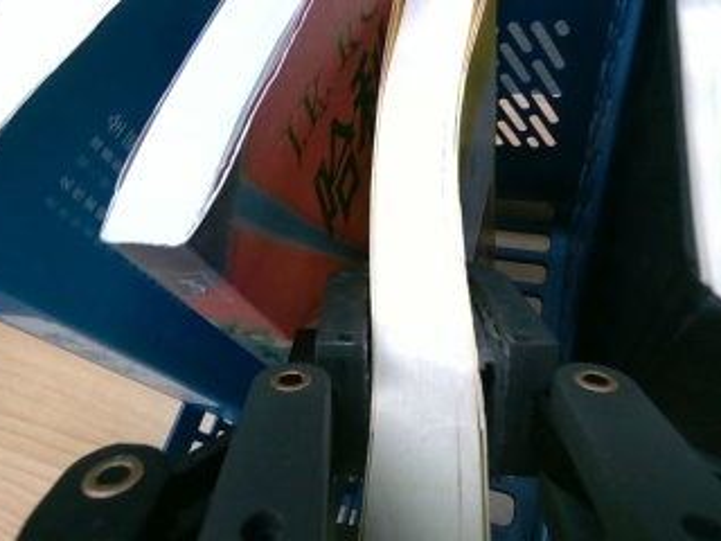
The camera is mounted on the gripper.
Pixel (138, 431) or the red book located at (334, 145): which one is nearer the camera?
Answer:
The red book located at (334, 145).
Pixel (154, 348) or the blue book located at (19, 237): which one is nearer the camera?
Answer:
The blue book located at (19, 237).
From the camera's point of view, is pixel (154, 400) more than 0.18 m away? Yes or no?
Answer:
Yes.
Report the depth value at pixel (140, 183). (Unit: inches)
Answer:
3.1 in.
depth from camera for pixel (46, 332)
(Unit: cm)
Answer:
13.0 cm.
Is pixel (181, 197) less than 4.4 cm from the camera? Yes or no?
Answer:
No.
